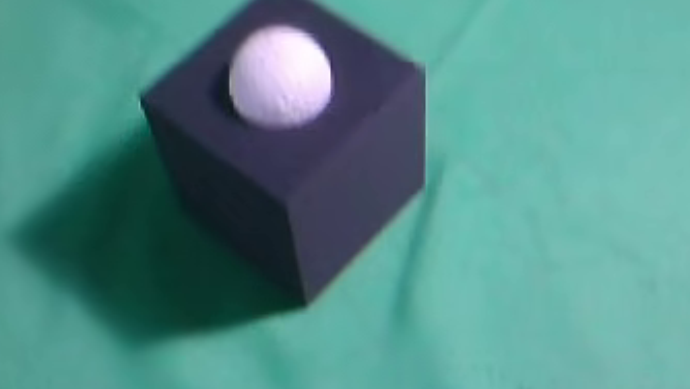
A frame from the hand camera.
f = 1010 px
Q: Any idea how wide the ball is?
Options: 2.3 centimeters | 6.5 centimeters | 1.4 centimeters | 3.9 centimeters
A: 3.9 centimeters
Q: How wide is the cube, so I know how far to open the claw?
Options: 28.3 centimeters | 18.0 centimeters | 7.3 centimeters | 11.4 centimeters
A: 11.4 centimeters
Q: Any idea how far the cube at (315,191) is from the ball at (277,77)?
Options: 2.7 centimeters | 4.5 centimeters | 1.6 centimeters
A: 4.5 centimeters
